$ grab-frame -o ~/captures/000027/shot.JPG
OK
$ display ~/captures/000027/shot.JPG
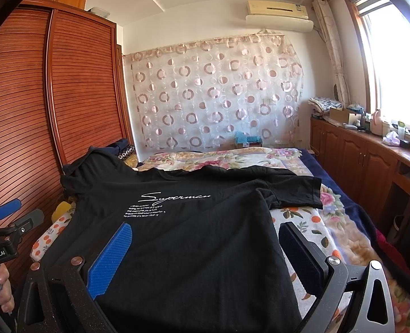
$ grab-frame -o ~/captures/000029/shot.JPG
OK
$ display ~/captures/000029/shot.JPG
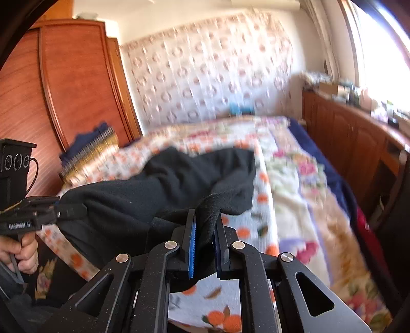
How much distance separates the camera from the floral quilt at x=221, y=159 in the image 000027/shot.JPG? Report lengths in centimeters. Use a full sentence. Judging by eye, the floral quilt at x=221, y=159 in the image 000027/shot.JPG is 139.0 centimetres from the camera.
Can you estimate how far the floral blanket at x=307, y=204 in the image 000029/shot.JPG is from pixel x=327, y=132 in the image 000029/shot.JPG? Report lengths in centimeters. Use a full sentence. The Euclidean distance from pixel x=327, y=132 in the image 000029/shot.JPG to the floral blanket at x=307, y=204 in the image 000029/shot.JPG measures 127.4 centimetres.
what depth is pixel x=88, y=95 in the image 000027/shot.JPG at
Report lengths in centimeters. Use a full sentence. Pixel x=88, y=95 in the image 000027/shot.JPG sits 91.0 centimetres from the camera.
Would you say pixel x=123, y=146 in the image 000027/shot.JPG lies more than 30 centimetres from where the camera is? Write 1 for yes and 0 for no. 1
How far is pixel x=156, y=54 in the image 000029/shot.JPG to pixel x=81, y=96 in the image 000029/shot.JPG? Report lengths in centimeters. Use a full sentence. Pixel x=156, y=54 in the image 000029/shot.JPG and pixel x=81, y=96 in the image 000029/shot.JPG are 143.3 centimetres apart.
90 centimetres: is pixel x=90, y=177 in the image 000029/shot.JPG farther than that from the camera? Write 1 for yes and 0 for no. 0
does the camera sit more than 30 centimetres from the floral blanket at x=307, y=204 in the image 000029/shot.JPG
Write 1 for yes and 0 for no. 1
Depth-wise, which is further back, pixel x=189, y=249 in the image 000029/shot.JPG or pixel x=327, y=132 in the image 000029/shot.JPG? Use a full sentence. Seen from the camera, of pixel x=189, y=249 in the image 000029/shot.JPG and pixel x=327, y=132 in the image 000029/shot.JPG the further one is pixel x=327, y=132 in the image 000029/shot.JPG.
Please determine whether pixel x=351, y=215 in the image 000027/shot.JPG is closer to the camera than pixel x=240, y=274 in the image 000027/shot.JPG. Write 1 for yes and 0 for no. 0
